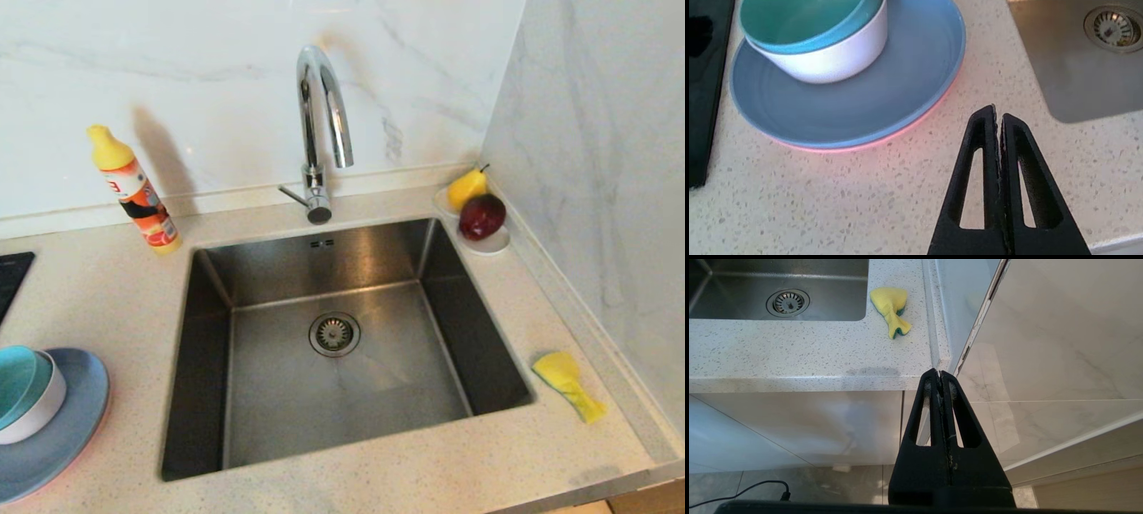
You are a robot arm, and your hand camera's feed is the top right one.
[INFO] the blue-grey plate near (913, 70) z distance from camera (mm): 337
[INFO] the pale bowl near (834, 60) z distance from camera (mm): 302
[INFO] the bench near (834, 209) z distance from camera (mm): 290
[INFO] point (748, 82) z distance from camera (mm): 343
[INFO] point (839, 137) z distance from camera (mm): 305
